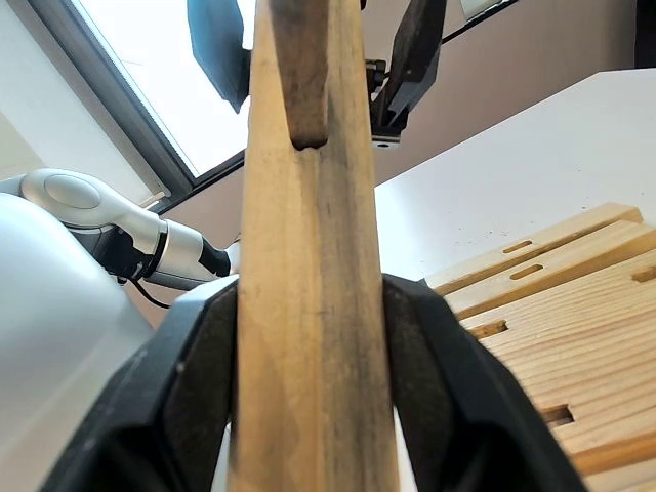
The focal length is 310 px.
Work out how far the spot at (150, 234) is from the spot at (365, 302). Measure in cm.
The distance is about 33.3 centimeters.

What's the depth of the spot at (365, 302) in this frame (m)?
Roughly 0.083 meters from the viewpoint.

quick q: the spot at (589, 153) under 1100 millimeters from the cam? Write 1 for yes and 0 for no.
1

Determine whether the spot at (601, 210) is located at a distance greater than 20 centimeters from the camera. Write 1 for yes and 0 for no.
1

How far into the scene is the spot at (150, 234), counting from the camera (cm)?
I'd estimate 34.6 centimeters.

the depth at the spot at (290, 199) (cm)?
Looks like 9.1 centimeters.

